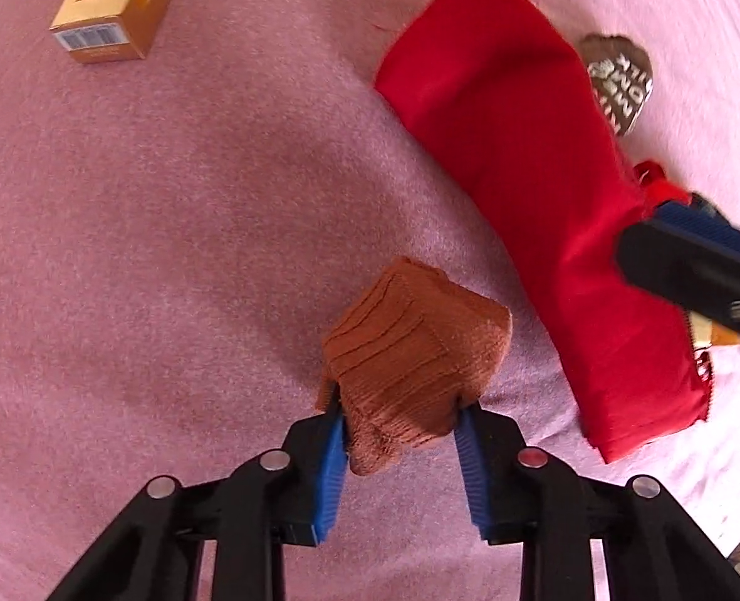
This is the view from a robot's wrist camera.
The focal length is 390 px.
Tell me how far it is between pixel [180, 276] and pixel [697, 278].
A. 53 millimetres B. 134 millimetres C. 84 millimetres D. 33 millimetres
B
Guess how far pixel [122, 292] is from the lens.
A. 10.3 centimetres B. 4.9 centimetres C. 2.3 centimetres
A
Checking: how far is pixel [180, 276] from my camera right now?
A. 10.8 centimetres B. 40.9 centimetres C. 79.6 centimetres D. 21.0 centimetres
A
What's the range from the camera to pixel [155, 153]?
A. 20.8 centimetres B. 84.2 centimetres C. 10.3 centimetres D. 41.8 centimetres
C
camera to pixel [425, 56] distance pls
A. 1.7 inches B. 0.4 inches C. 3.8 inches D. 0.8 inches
C
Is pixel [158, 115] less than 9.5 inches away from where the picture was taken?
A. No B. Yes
B
